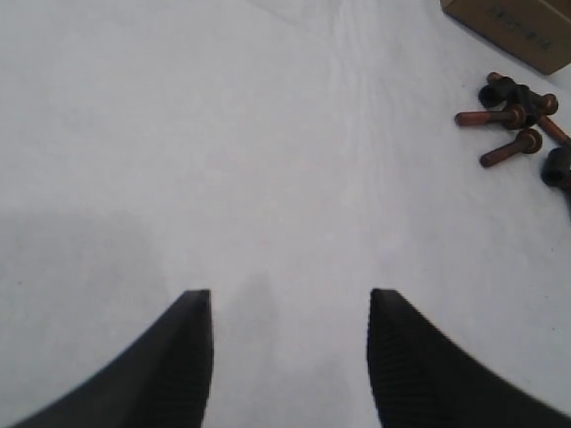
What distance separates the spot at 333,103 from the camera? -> 29.8 cm
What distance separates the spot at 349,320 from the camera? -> 23.8 cm
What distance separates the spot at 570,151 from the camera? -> 42.5 cm
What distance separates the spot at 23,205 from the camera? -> 17.9 cm
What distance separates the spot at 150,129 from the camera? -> 22.0 cm
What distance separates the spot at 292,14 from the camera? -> 31.2 cm
